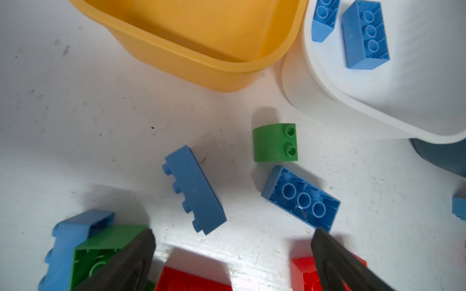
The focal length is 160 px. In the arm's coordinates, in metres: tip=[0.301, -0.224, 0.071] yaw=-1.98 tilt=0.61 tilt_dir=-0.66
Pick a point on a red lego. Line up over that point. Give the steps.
Red lego: at (175, 280)
Where the gripper would land: (223, 218)
Offset right in the image: about -0.036 m
Offset up in the image: about -0.050 m
Image right, in the arm's axes = (cos(yaw), sin(yaw)) = (cos(-1.98), sin(-1.98)) = (-0.398, -0.917)
Image up, in the arm's axes = (-sin(yaw), cos(yaw)) = (0.917, -0.398)
Move = offset right * image right + offset up * image up = -0.036 * (-0.398, -0.917) + (-0.050) * (0.917, -0.398) = (-0.032, 0.053) m
Target = tip + move = (0.301, -0.224) + (-0.032, 0.053) = (0.269, -0.171) m
Length of the move = sqrt((-0.032)^2 + 0.053^2) = 0.062 m
Already lined up (within 0.02 m)? 0.062 >= 0.02, so no
